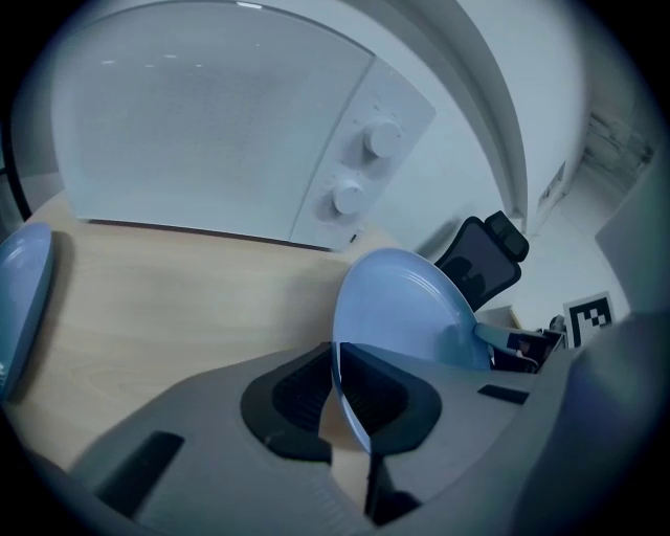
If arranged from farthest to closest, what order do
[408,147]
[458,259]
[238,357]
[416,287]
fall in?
1. [458,259]
2. [416,287]
3. [408,147]
4. [238,357]

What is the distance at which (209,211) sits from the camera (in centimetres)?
15.1

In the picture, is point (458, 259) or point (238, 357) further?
point (458, 259)

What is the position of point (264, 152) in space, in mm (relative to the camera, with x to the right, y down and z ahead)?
(-68, -109, 125)

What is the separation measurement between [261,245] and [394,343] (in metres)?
0.216

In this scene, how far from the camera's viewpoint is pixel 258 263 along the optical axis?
196 mm

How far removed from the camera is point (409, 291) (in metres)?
0.201

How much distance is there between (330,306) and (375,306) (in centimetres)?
6.6

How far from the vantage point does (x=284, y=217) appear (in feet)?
0.619

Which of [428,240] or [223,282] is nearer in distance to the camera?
[223,282]

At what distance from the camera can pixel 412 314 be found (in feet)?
0.619

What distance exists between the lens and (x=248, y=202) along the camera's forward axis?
0.160 m

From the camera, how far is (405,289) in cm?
19.9

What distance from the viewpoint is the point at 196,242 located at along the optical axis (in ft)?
0.551

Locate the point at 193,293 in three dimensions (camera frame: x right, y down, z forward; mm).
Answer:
(-149, 29, 132)

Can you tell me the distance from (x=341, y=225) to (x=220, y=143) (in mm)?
174

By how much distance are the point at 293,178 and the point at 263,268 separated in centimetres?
11.6
